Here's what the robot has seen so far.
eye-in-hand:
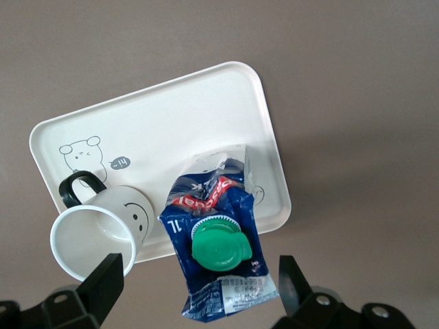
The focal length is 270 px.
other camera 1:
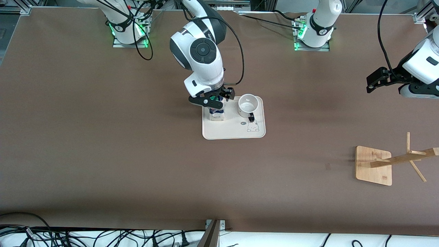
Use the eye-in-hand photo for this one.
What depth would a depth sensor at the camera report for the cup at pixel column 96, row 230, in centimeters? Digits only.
36.1
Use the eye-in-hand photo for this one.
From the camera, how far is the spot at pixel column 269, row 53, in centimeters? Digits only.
31.2
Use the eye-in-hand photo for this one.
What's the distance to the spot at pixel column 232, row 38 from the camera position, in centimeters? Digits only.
31.1
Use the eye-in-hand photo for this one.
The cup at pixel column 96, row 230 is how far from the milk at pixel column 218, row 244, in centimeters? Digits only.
27.2
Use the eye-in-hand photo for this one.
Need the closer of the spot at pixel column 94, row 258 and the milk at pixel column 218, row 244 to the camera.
milk at pixel column 218, row 244
